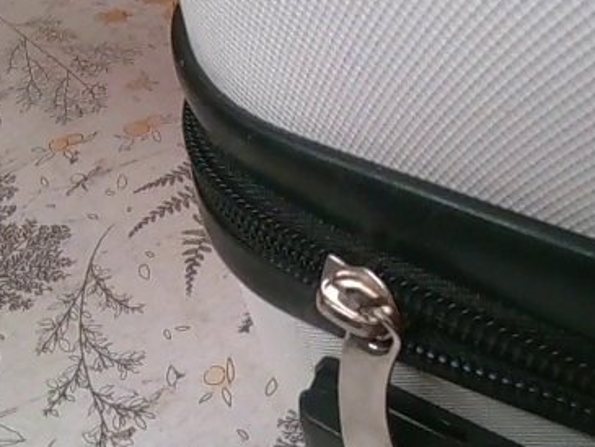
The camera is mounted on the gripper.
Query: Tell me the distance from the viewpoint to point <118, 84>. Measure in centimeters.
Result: 35.4 cm
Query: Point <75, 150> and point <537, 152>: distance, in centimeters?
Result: 27.1 cm
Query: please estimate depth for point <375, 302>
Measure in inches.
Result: 3.5 in
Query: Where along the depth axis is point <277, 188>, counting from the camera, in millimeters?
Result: 105 mm
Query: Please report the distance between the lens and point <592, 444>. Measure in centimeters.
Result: 8.7 cm
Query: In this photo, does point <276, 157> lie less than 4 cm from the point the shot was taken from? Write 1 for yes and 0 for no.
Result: 0
